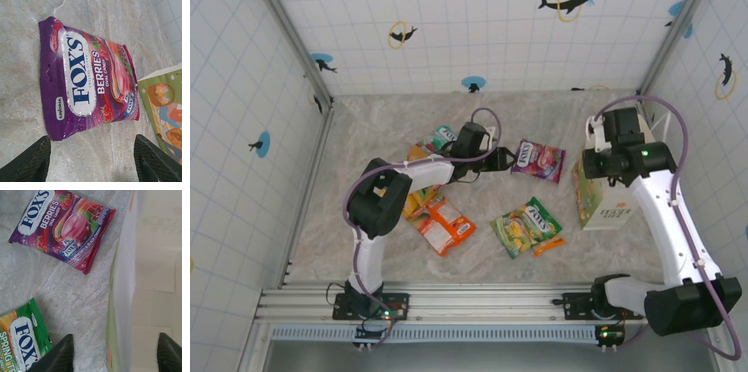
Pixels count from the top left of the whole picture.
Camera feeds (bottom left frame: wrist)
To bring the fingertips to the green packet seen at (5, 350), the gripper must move 17 cm to the left, 15 cm down and 12 cm forward.
